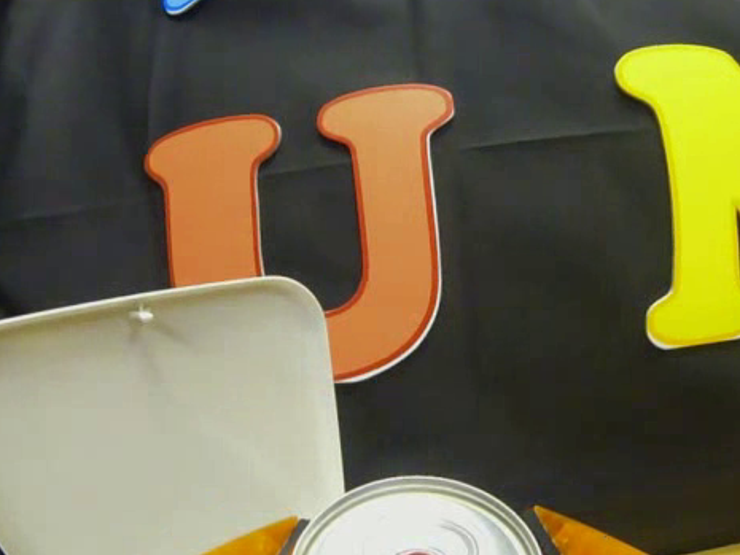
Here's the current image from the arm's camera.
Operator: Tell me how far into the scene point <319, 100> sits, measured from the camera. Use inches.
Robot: Around 17.3 in.
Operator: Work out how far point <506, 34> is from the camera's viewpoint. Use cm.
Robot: Around 40.5 cm.
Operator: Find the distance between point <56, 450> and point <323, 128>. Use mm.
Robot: Around 365 mm.
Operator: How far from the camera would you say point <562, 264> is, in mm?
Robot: Around 386 mm.
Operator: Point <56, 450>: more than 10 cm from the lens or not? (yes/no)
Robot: Yes.
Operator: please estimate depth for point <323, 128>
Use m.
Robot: Around 0.435 m.
